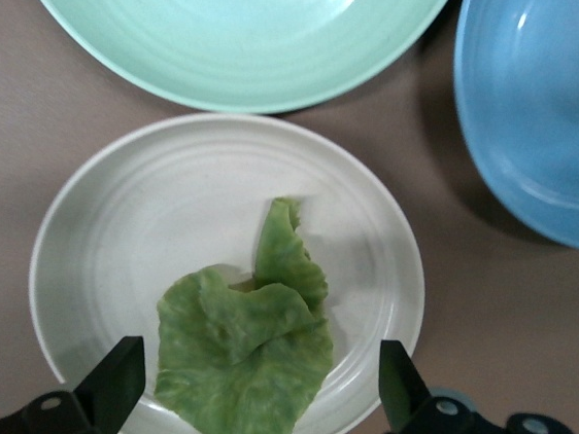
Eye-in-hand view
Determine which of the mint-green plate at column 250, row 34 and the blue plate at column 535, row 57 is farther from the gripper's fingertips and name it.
the blue plate
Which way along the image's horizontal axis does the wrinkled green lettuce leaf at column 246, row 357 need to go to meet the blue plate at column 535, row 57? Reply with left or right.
right
